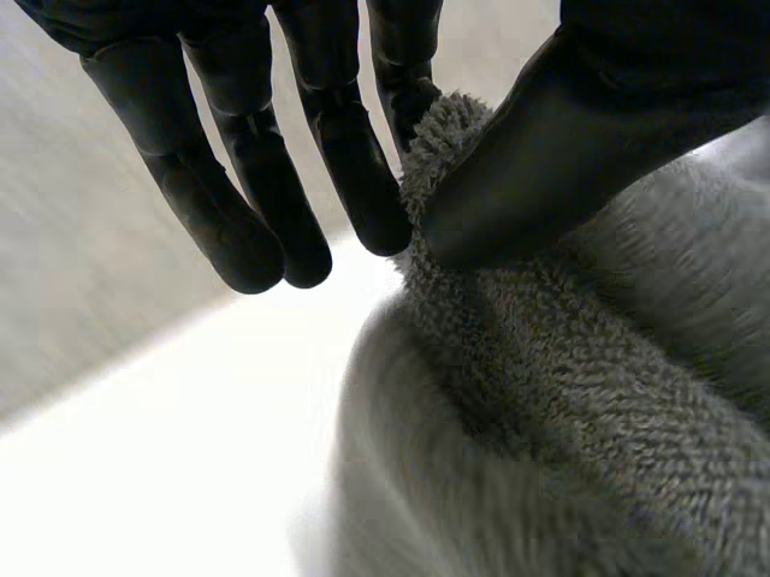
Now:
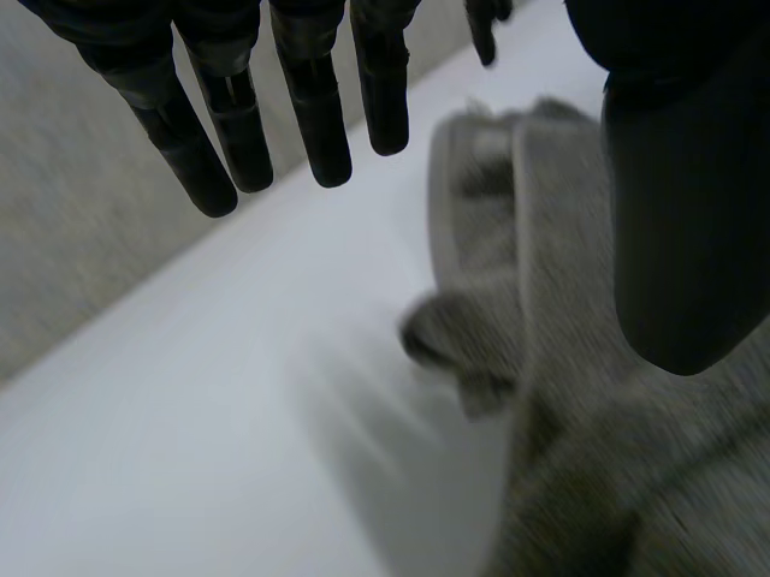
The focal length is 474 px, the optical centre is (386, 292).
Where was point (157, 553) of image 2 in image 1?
out of view
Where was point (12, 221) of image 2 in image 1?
out of view
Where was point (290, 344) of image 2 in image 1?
[289, 505]
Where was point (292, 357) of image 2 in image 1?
[290, 528]
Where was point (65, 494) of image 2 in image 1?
out of view
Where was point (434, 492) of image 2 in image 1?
out of view
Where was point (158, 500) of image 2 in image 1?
out of view
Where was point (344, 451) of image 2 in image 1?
out of view
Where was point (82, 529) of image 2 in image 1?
out of view
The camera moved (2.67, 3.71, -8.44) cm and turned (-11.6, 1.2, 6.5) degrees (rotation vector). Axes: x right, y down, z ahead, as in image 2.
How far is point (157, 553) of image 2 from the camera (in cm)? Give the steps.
Match in image 1: out of view, so can't triangulate
Depth ≈ 31.3 cm
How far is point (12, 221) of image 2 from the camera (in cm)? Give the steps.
Match in image 1: out of view, so can't triangulate
Depth ≈ 58.7 cm
